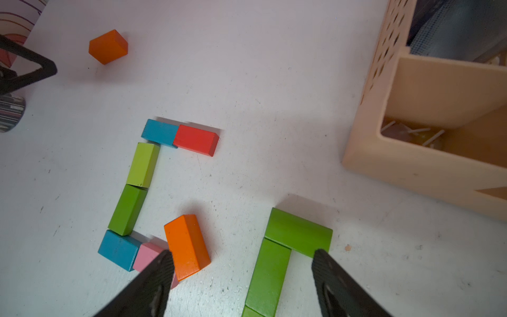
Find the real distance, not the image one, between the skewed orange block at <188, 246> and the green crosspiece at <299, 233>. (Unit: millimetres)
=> 121 millimetres.
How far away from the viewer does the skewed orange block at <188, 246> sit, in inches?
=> 8 inches.
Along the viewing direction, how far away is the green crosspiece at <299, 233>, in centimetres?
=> 17 centimetres.
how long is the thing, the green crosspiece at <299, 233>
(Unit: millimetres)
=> 60 millimetres.
